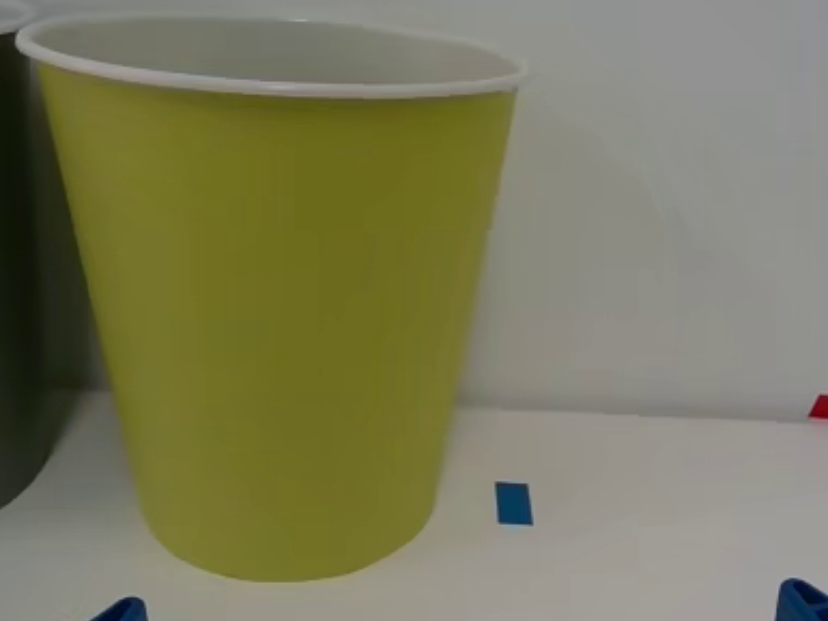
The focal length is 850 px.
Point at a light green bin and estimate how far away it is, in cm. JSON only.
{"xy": [284, 301], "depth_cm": 31.2}
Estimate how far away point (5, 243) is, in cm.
37.9
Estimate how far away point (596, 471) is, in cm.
50.0
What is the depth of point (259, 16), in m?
0.421
